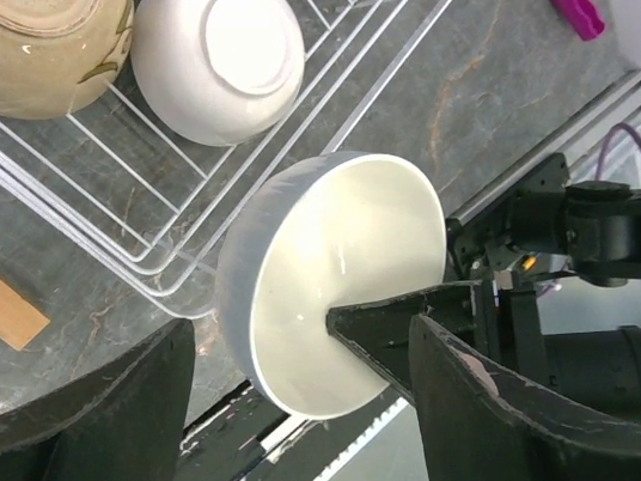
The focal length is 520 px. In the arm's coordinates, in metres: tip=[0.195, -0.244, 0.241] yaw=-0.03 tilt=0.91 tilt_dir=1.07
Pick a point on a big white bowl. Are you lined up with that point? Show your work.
Big white bowl: at (334, 242)
Where the gripper would land if lowered vertically: (240, 302)
Gap right in the picture ≈ 0.072 m
Gap up in the picture ≈ 0.017 m
Picture right, in the arm's axes = (cos(yaw), sin(yaw)) = (cos(-0.03), sin(-0.03)) = (1.000, -0.030)
Picture up, in the arm's axes = (-sin(yaw), cos(yaw)) = (0.030, 1.000)
Move = gap right × picture right + gap up × picture up = 0.072 × (1.000, -0.030) + 0.017 × (0.030, 1.000) = (0.073, 0.015) m
New position = tip + move = (0.195, -0.244) + (0.073, 0.015) = (0.268, -0.229) m
Distance to move = √(0.073² + 0.015²) = 0.075 m
Lined up (within 0.02 m)? 0.075 ≥ 0.02, so no
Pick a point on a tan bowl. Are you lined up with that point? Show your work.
Tan bowl: at (17, 37)
Where the gripper would land if lowered vertically: (240, 302)
Gap right in the picture ≈ -0.062 m
Gap up in the picture ≈ 0.110 m
Picture right, in the arm's axes = (cos(yaw), sin(yaw)) = (cos(-0.03), sin(-0.03)) = (1.000, -0.030)
Picture up, in the arm's axes = (-sin(yaw), cos(yaw)) = (0.030, 1.000)
Move = gap right × picture right + gap up × picture up = -0.062 × (1.000, -0.030) + 0.110 × (0.030, 1.000) = (-0.059, 0.112) m
New position = tip + move = (0.195, -0.244) + (-0.059, 0.112) = (0.136, -0.132) m
Distance to move = √((-0.059)² + 0.112²) = 0.127 m
Lined up (within 0.02 m)? 0.127 ≥ 0.02, so no
